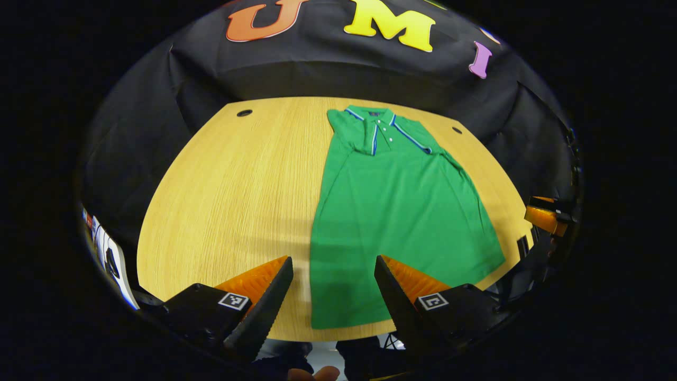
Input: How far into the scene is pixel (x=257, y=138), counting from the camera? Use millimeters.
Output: 340 millimeters
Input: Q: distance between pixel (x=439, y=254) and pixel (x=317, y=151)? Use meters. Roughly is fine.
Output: 0.30 meters
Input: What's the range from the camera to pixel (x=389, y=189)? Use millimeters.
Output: 275 millimeters
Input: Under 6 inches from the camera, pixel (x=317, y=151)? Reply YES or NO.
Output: NO
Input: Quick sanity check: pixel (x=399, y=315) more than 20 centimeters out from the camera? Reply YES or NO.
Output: NO
